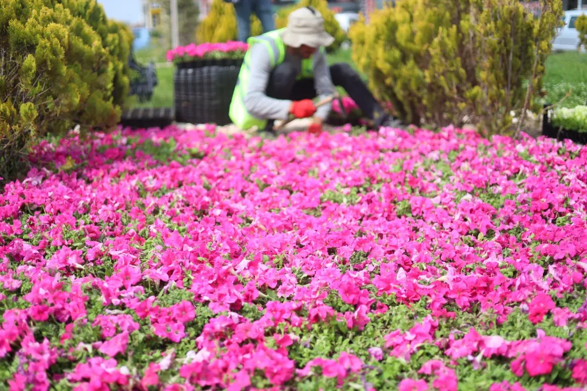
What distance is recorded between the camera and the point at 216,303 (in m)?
2.44

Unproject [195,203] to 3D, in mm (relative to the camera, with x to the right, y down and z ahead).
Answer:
(-597, 48, 3670)

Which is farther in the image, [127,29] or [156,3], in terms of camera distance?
[156,3]

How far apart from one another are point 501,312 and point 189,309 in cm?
124

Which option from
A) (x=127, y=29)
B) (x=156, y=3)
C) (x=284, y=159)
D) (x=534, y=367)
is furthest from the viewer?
(x=156, y=3)

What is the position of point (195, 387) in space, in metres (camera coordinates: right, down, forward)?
(-0.33, 0.65, 2.05)

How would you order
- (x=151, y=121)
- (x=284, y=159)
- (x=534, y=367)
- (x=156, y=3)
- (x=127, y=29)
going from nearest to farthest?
(x=534, y=367), (x=284, y=159), (x=151, y=121), (x=127, y=29), (x=156, y=3)

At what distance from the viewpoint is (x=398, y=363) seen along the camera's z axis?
2143 millimetres

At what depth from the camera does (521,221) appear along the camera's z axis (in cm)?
323

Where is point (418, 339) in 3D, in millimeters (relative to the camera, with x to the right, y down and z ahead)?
(464, 536, 2248)

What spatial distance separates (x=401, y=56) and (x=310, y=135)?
1.21m

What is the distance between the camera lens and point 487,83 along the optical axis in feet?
16.2

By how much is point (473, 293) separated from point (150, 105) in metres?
6.92

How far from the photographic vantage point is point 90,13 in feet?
16.6

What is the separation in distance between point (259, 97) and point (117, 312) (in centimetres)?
356

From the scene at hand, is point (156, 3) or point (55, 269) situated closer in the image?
point (55, 269)

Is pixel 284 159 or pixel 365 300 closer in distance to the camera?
pixel 365 300

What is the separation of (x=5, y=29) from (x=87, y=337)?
2440 millimetres

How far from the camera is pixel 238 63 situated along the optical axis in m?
6.86

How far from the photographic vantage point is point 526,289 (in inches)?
97.7

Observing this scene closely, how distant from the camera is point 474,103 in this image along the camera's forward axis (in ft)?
17.2

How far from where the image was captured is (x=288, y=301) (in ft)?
8.30

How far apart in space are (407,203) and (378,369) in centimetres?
166
